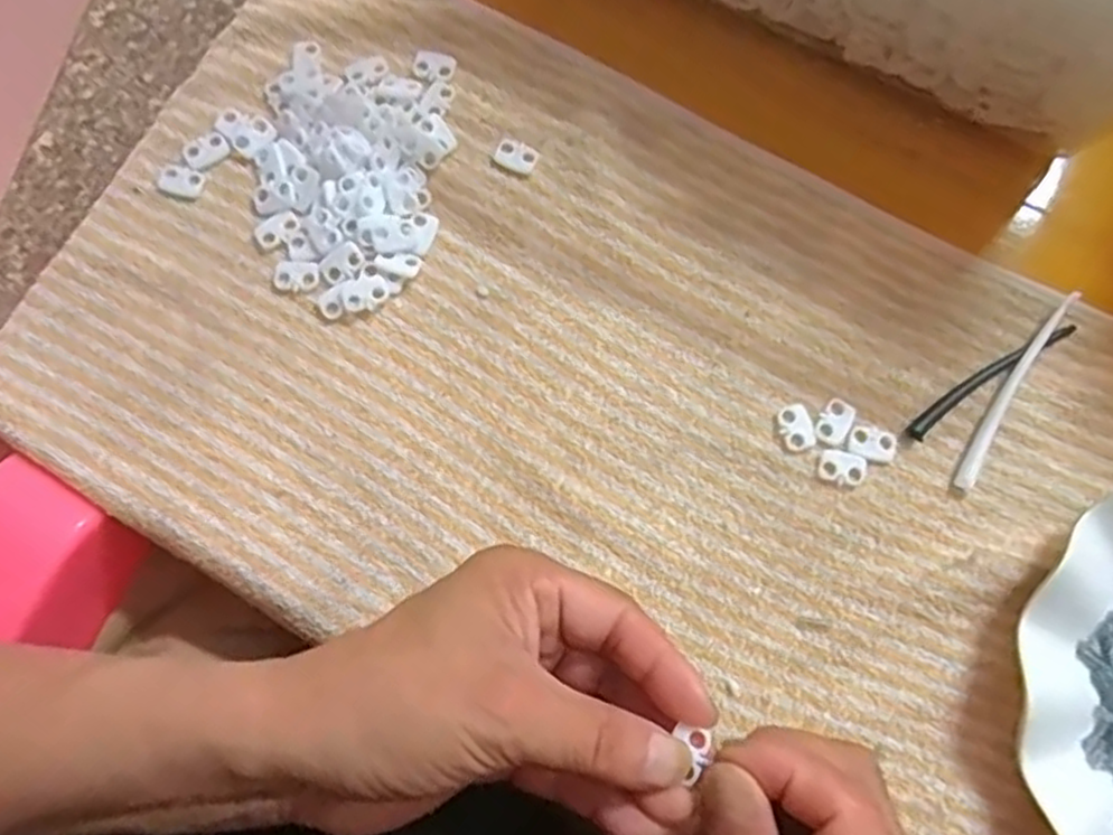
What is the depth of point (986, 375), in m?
0.323
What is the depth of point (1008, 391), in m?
0.318
